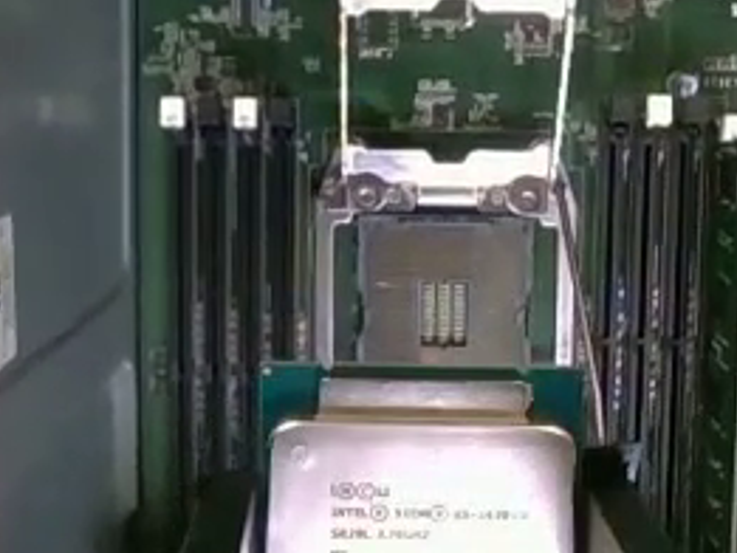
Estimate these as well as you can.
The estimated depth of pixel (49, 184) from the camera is ten inches.
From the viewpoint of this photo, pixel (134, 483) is thirteen inches away.
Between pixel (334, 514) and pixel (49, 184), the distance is four inches.
